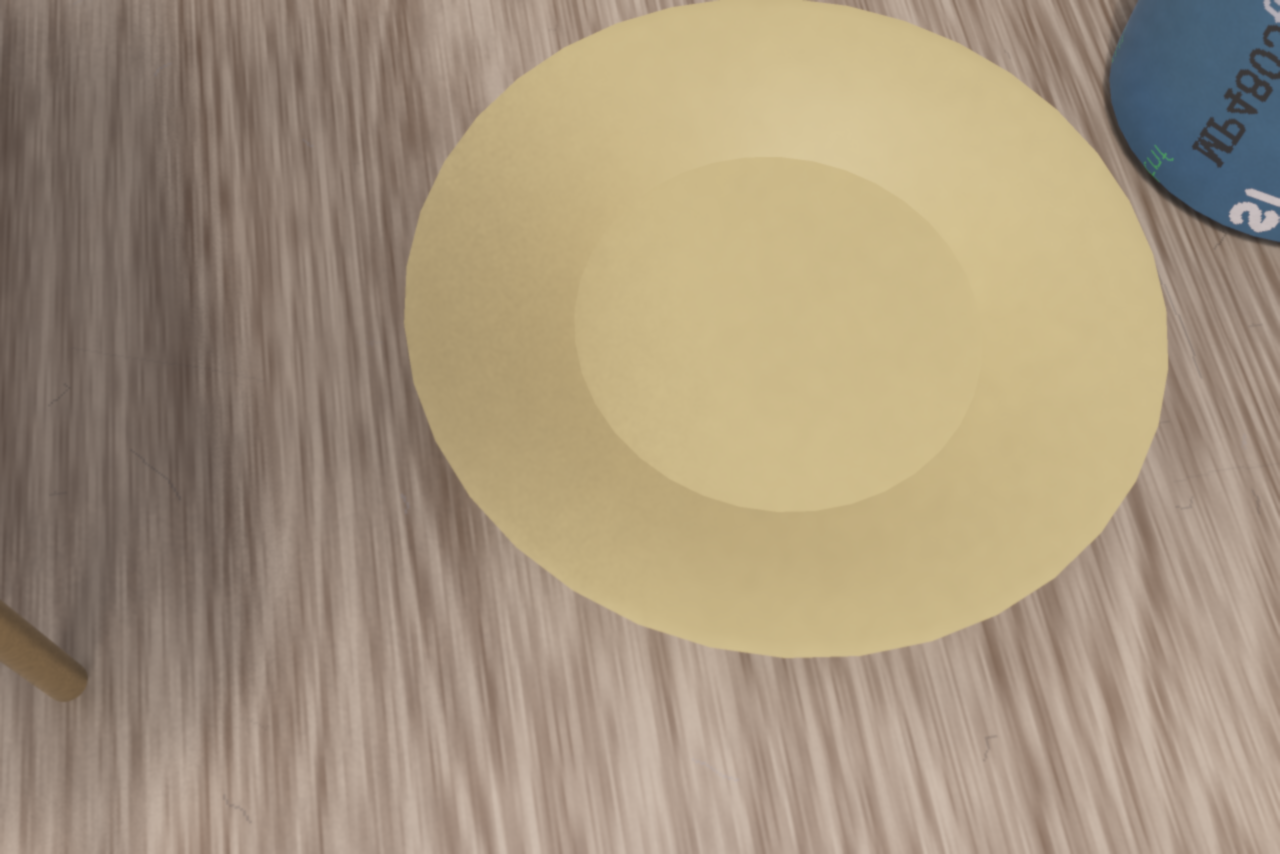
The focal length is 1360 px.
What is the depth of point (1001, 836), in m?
0.25
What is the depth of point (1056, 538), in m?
0.26
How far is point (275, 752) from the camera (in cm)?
25.3
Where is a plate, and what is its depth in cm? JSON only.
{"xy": [786, 328], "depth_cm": 29.1}
